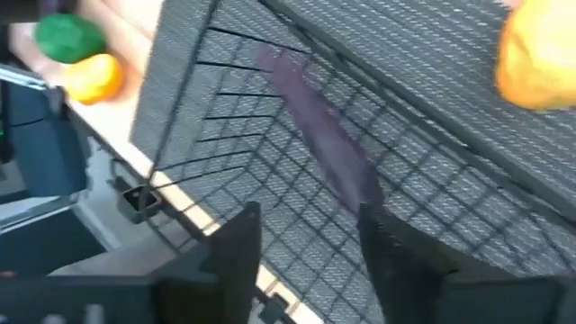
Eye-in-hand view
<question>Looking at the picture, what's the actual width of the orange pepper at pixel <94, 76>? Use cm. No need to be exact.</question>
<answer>Approx. 6 cm.</answer>
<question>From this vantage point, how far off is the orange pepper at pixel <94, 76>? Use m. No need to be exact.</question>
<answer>Approx. 0.39 m.</answer>
